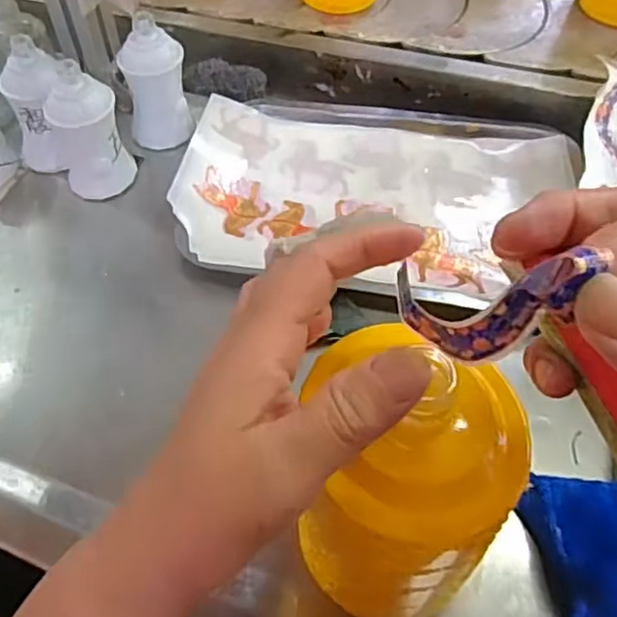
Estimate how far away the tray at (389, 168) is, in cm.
53.4
